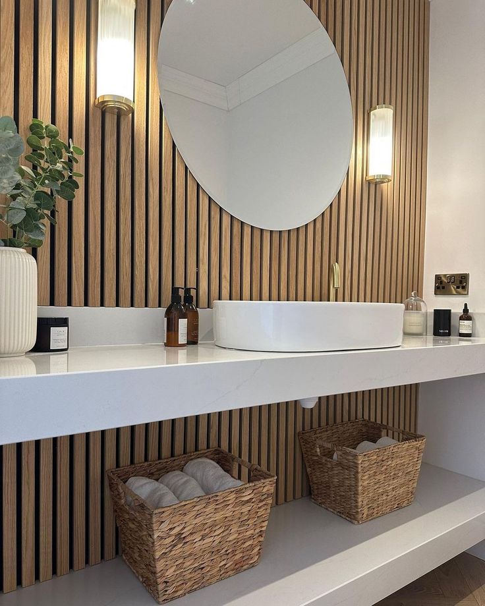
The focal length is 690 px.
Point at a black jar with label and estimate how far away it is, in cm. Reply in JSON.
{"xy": [52, 334], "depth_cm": 178.9}
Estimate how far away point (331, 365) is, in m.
1.841
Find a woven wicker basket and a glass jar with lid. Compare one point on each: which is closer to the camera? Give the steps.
Woven wicker basket: pixel (363, 469), depth: about 220.6 cm
Glass jar with lid: pixel (415, 316), depth: about 265.3 cm
Comparison: 220.6 < 265.3
Closer: woven wicker basket
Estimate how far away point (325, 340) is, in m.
1.903
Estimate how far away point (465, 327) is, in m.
2.631
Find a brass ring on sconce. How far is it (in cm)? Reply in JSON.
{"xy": [115, 104], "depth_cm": 193.2}
